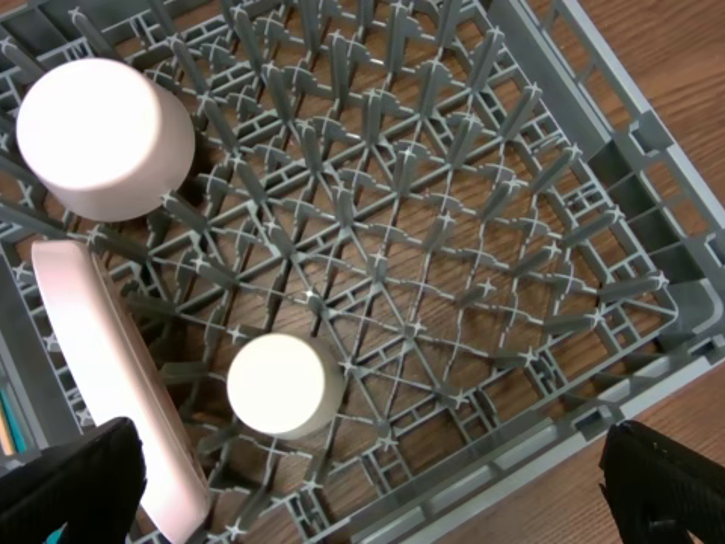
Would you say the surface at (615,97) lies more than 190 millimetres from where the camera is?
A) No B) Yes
B
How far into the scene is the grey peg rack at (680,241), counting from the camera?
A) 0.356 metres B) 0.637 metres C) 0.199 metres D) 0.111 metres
A
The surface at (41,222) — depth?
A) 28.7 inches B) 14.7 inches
B
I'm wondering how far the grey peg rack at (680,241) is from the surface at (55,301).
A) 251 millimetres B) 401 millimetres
B
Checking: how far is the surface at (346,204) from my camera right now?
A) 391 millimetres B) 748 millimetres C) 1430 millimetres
A
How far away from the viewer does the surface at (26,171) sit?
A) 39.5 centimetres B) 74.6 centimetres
A
